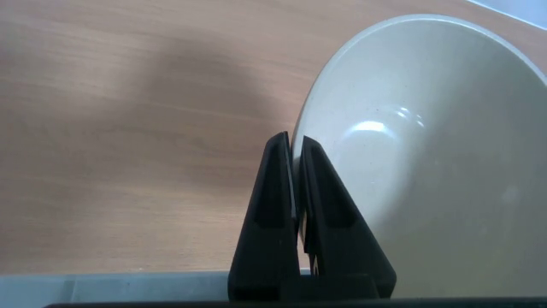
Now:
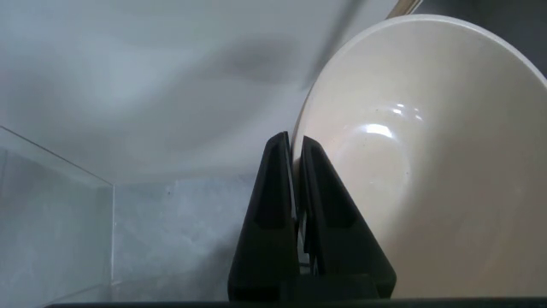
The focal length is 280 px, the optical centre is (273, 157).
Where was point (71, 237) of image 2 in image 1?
out of view
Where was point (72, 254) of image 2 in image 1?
out of view
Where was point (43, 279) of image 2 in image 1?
out of view
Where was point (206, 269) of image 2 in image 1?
out of view
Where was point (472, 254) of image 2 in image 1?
out of view
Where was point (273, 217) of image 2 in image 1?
on the gripper
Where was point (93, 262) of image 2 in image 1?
out of view
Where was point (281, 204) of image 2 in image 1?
on the gripper
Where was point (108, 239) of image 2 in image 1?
out of view
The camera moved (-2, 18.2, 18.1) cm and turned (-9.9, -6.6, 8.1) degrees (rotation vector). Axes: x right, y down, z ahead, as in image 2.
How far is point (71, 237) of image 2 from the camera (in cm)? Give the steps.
In image 1: out of view, so can't triangulate
Estimated depth ~ 48.5 cm
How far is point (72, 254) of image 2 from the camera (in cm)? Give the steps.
In image 1: out of view, so can't triangulate
Estimated depth ~ 48.8 cm
